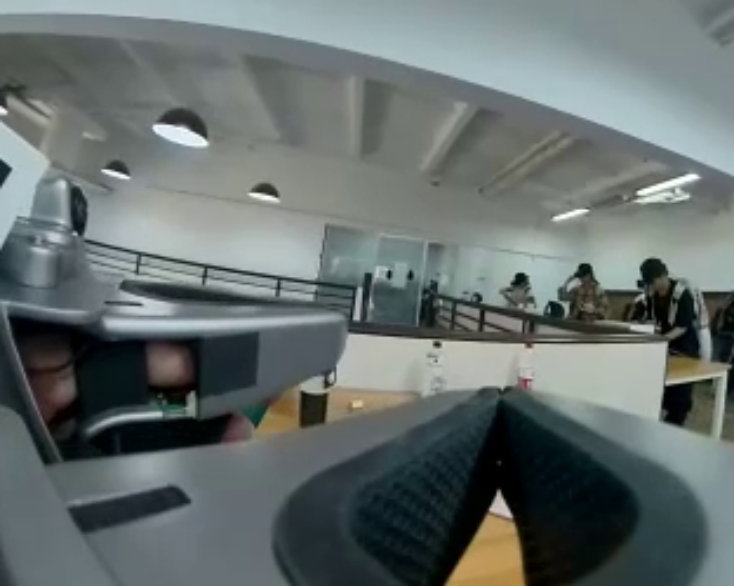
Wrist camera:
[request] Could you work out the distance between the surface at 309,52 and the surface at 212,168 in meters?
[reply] Around 4.84 m.
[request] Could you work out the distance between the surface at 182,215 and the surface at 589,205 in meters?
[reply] Around 6.43 m.
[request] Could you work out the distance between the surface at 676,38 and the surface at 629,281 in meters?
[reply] Around 3.94 m.
